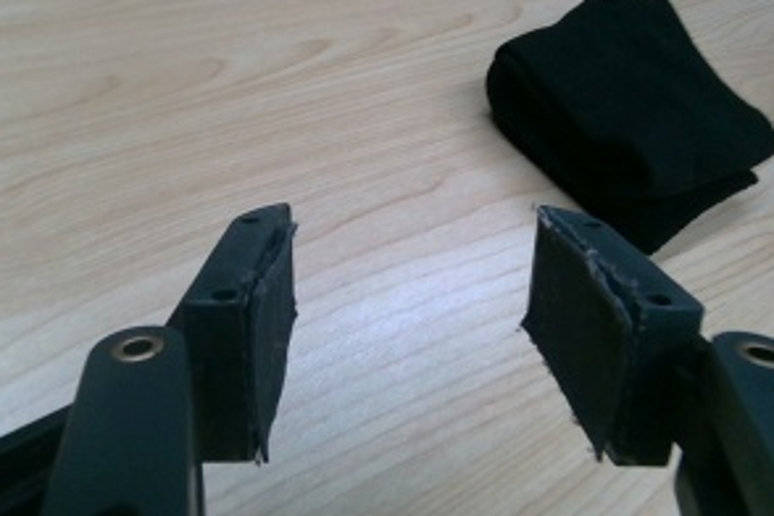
[request] Would you mind estimating how wide the black cloth at column 619, row 111 is? Report lengths in centimetres. No need to be exact. Leave out the unit.
[reply] 9
[request] Find the distance between the black cloth at column 619, row 111 and the camera. Report lengths in centimetres. No need to be exact. Leave out the unit.
[reply] 20
